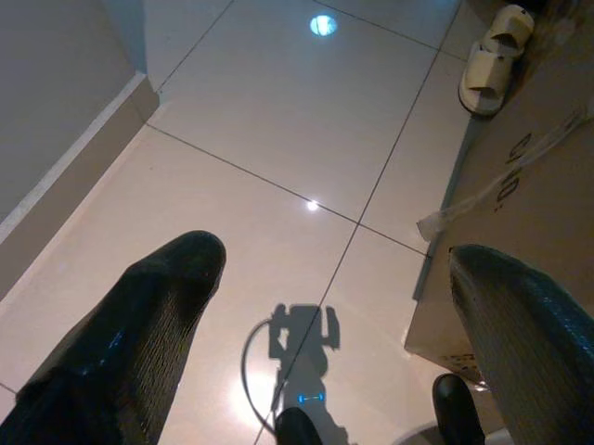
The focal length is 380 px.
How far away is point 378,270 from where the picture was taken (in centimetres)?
77.3

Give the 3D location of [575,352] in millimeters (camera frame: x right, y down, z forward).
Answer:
(44, 21, 60)

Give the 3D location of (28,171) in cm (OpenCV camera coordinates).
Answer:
(-47.4, -9.2, 66.0)

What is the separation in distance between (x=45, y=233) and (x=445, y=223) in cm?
79.4

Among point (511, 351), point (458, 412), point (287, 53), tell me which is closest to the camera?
point (511, 351)

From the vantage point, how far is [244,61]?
92.8 cm

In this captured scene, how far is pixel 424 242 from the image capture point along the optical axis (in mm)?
791

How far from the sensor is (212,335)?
0.712m

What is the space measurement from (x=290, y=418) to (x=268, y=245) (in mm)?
324

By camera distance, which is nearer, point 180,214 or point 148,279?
point 148,279

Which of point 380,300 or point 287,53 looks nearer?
point 380,300

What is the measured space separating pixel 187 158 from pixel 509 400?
83.8 centimetres

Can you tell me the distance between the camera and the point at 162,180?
2.687ft

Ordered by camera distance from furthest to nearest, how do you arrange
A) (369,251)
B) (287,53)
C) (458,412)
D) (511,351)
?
(287,53)
(369,251)
(458,412)
(511,351)

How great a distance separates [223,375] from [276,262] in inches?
9.18

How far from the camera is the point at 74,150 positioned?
72.3cm

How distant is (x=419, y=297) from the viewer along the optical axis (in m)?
0.753

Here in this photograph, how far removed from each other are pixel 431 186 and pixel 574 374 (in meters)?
0.824

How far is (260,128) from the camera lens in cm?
87.2

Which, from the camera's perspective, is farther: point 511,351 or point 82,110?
point 82,110

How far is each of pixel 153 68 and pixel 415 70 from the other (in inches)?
25.36

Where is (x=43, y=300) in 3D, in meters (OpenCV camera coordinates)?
(-0.488, 0.149, 0.719)

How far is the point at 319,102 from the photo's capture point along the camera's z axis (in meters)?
0.901
